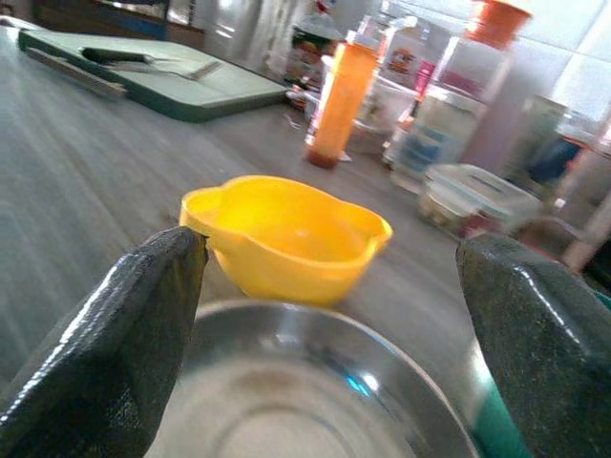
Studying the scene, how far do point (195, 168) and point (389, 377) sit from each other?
0.282 meters

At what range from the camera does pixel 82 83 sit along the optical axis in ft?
1.596

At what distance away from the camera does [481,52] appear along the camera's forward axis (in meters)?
0.476

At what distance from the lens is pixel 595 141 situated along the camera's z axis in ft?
1.440

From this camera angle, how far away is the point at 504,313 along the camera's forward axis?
7.7 cm

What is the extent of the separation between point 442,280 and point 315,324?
0.612 ft

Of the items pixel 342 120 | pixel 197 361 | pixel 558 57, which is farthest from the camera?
pixel 558 57

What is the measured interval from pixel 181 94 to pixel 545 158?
52.9 cm

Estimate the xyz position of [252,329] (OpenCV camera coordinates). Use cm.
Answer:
(-2.9, 5.4, 20.1)

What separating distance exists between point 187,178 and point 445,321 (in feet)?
0.850

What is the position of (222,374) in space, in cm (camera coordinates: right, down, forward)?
(-4.1, 7.2, 18.8)

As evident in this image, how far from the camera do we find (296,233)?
28.7 cm

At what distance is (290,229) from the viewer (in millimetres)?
287

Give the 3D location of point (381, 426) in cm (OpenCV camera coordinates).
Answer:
(3.6, 9.9, 19.2)

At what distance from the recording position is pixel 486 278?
0.084m

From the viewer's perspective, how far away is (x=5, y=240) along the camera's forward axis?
23.2 cm

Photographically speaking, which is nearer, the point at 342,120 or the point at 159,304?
the point at 159,304

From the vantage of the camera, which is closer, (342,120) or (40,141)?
(40,141)

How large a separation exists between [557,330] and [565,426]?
0.015 metres

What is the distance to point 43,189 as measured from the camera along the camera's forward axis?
0.287m

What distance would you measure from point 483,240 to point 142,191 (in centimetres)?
29.8

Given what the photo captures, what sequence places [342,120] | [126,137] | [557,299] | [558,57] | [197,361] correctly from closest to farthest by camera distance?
[557,299] → [197,361] → [126,137] → [342,120] → [558,57]
